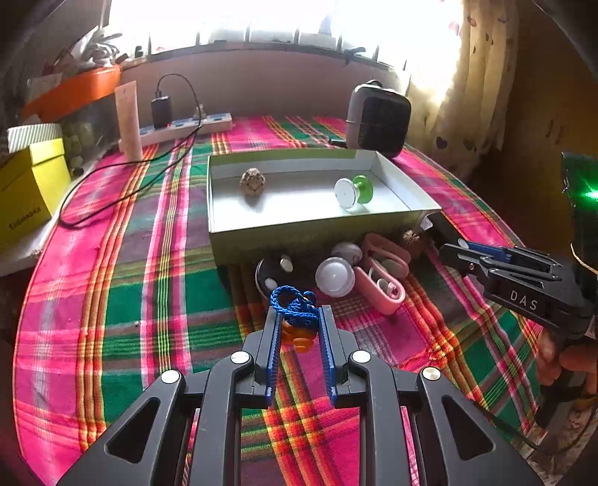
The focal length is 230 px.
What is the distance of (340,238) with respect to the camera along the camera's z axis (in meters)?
0.200

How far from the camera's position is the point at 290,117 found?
534mm

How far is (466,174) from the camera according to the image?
2.524ft

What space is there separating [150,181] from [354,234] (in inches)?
10.43

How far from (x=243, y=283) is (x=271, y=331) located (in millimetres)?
83

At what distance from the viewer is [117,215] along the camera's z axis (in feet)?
0.688

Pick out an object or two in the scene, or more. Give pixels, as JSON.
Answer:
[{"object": "blue braided cord", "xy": [293, 303]}]

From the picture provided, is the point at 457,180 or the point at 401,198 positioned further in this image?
the point at 457,180

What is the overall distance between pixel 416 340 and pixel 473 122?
0.927 meters

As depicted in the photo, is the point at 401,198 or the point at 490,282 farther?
the point at 401,198

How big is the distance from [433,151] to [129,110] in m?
0.923

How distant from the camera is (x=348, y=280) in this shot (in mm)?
158

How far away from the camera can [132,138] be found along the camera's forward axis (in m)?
0.271

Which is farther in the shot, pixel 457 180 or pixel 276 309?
pixel 457 180

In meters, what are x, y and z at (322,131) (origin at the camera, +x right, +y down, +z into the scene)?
(0.053, -0.274, 0.465)

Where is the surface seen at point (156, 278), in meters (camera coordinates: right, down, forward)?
(-0.118, 0.020, 0.164)

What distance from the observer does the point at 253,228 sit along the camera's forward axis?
162mm

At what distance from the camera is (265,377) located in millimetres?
73
